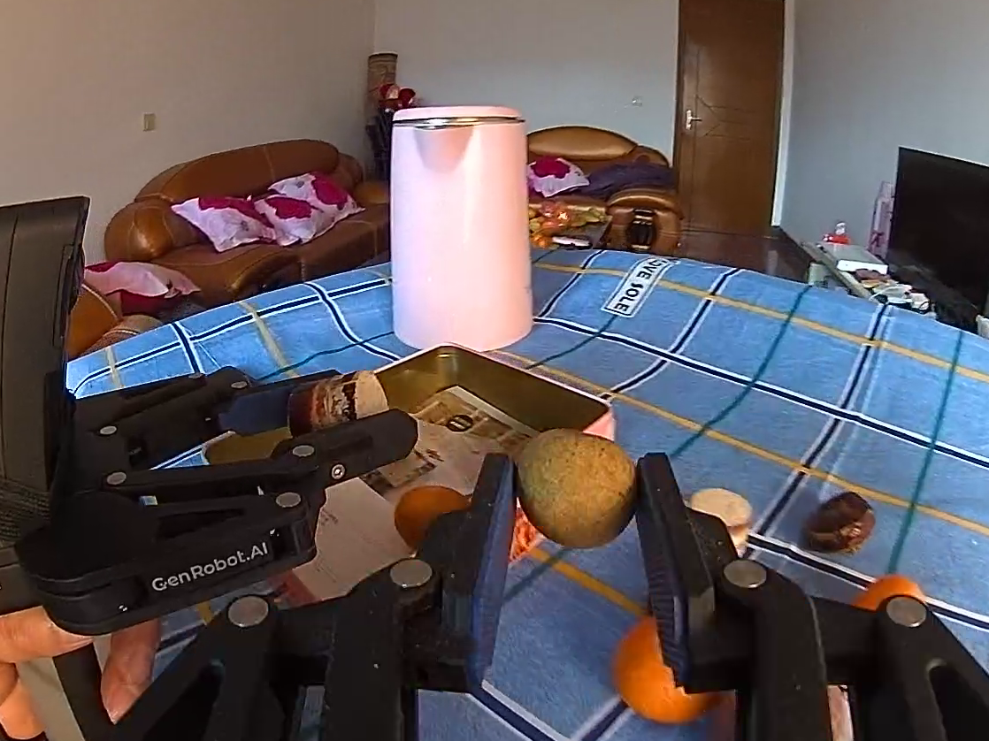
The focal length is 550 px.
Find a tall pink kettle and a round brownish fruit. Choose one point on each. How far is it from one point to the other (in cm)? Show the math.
Tall pink kettle: pixel (458, 160), depth ≈ 42.2 cm
Round brownish fruit: pixel (576, 479), depth ≈ 10.9 cm
Offset in the image plane ≈ 19.2 cm
Depth offset = 42.2 − 10.9 = 31.3 cm
Distance = √(offset in the image plane² + depth offset²) = √(19.2² + 31.3²) = 36.7 cm
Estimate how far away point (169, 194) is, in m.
2.002
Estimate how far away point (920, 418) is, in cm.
34.9
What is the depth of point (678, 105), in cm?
404.9
